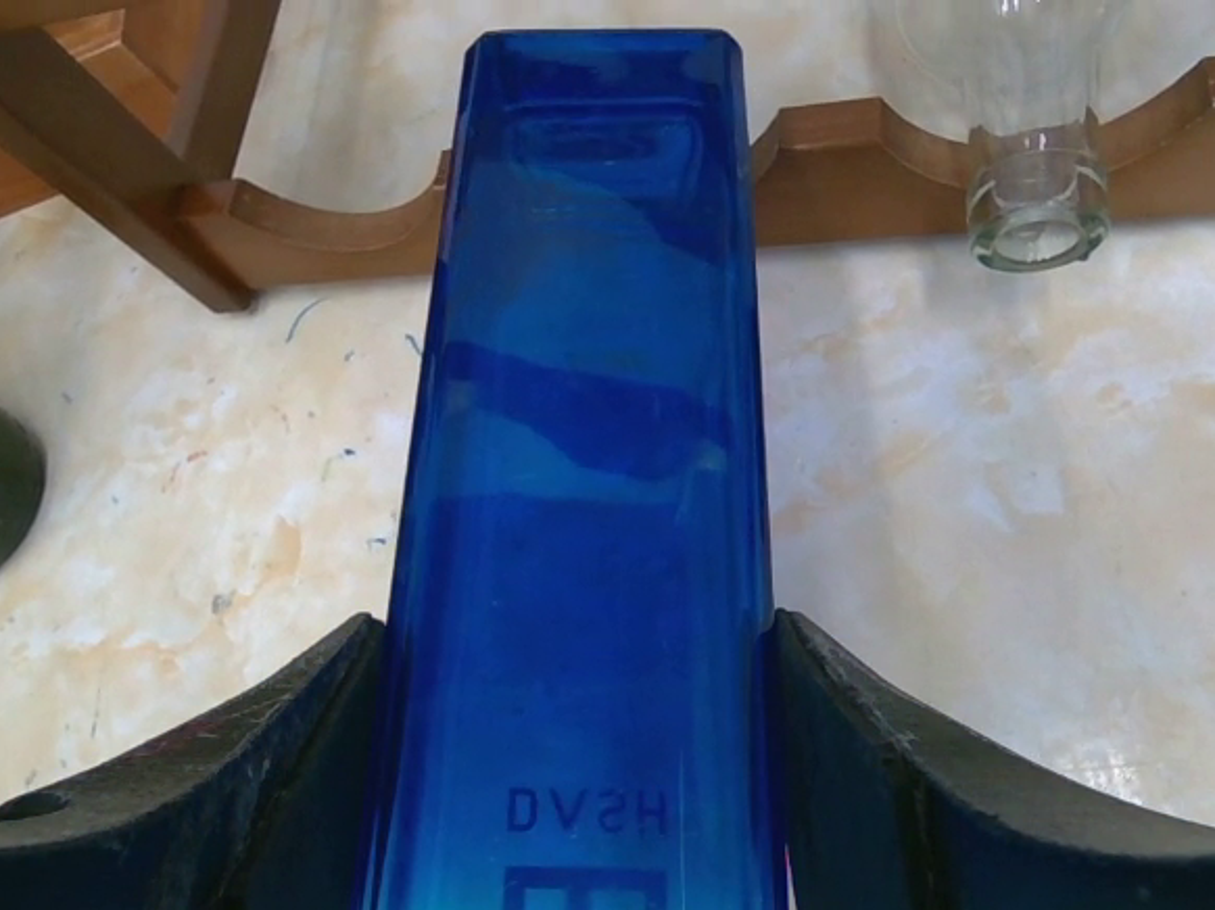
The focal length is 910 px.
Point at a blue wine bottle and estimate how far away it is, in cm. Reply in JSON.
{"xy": [577, 854], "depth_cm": 11.7}
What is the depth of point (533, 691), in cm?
12.6
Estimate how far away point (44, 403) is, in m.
0.344
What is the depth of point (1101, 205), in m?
0.207
